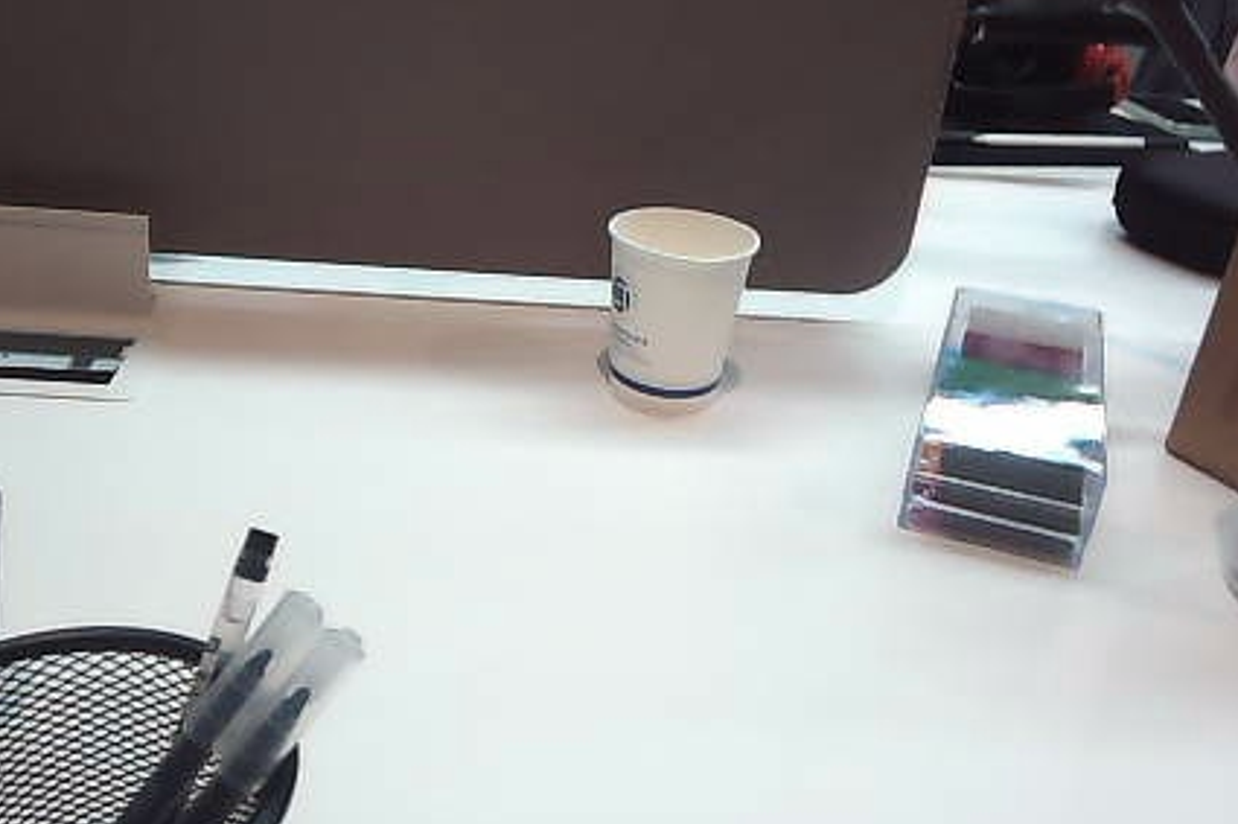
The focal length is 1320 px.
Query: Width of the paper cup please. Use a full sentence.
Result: To fit around the paper cup, the fingers should spread 2in.
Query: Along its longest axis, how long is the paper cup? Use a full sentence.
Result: The estimated length of the paper cup is 4in.
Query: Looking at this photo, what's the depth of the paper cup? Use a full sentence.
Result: Relative to the camera, the paper cup sits at a depth of 24in.
